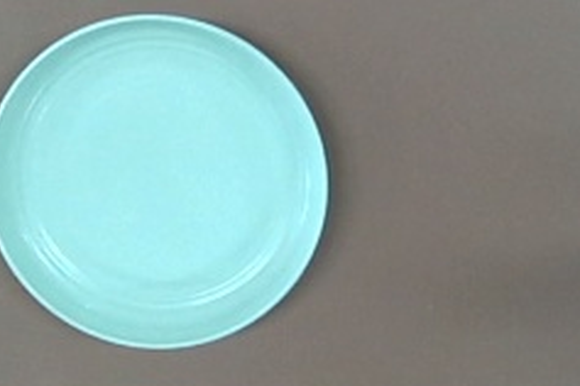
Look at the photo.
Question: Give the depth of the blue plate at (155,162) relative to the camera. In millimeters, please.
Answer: About 560 mm.

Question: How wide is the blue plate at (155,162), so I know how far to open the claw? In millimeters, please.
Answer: About 198 mm.

